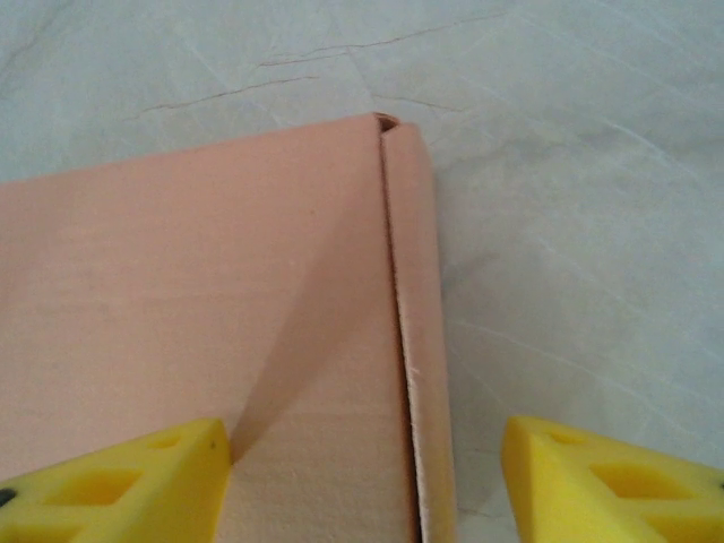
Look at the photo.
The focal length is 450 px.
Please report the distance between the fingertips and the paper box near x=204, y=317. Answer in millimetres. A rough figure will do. It's 44 millimeters.
